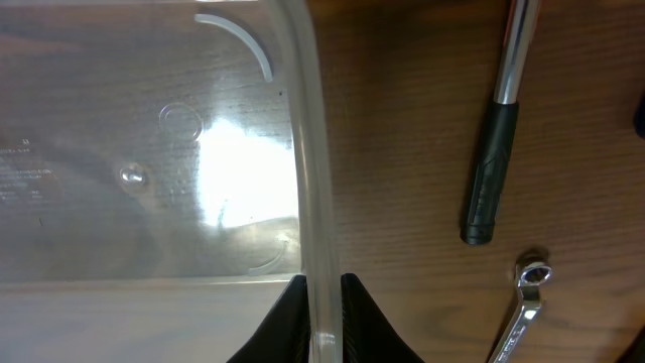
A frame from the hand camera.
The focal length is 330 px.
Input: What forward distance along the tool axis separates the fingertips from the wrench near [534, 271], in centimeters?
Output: Approx. 8.8 centimeters.
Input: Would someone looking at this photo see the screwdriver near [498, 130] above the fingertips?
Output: Yes.
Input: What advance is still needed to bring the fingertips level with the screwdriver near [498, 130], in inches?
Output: Approx. 2.9 inches.
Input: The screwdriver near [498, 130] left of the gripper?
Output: No.
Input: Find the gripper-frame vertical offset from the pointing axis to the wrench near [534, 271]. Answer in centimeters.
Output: Down 6.4 centimeters.
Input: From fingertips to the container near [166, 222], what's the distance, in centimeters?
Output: Approx. 12.3 centimeters.
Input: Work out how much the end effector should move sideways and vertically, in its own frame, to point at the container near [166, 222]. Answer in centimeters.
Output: Left 8.6 centimeters, then down 2.6 centimeters.
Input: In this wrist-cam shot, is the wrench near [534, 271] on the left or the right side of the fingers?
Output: Right.
